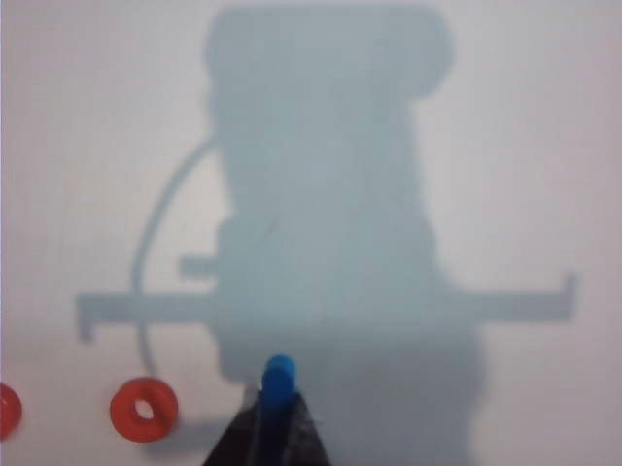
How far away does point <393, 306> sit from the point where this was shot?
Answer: 176 mm
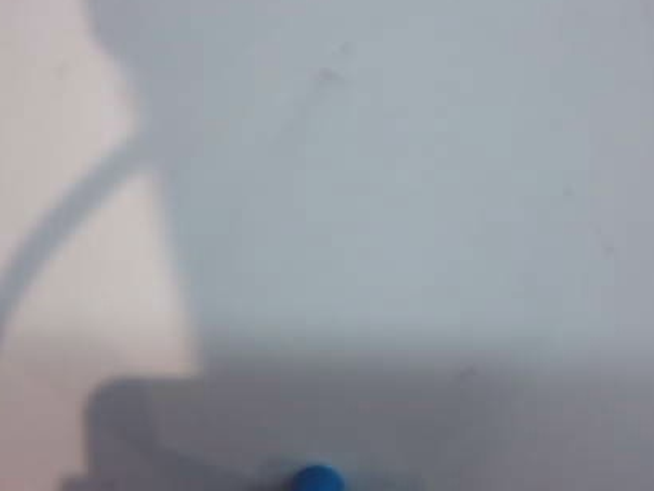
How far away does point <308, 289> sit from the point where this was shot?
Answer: 93 mm
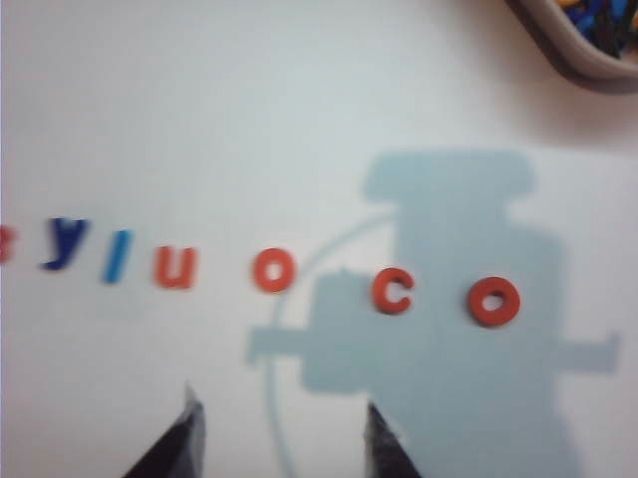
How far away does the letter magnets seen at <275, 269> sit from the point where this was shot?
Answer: 260 mm
